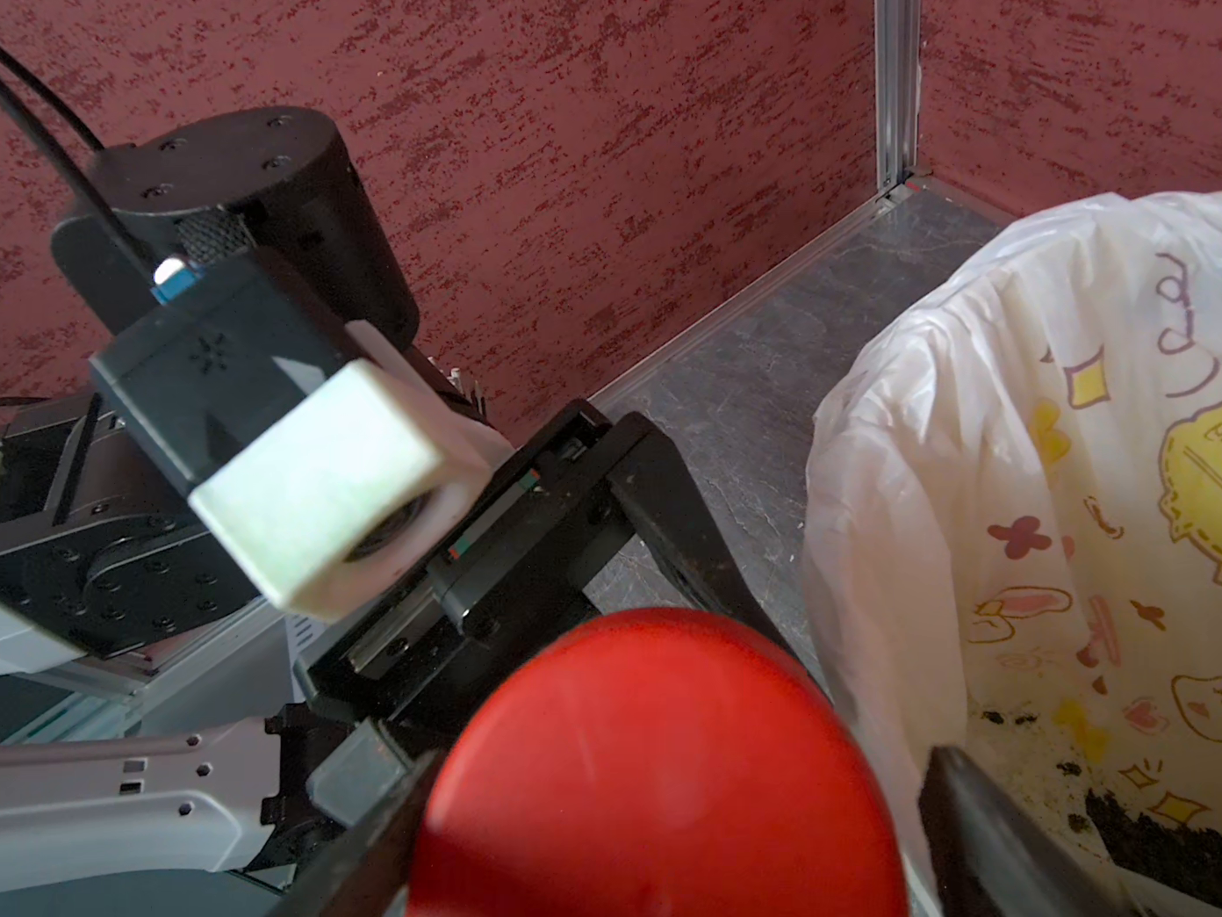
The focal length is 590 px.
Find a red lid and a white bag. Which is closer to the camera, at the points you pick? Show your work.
Red lid: at (656, 841), depth ≈ 7.2 cm
White bag: at (1171, 471), depth ≈ 24.4 cm
Comparison: 7.2 < 24.4
Closer to the camera: red lid
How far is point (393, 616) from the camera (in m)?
0.15
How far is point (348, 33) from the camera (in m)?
0.41
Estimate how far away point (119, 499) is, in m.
0.17
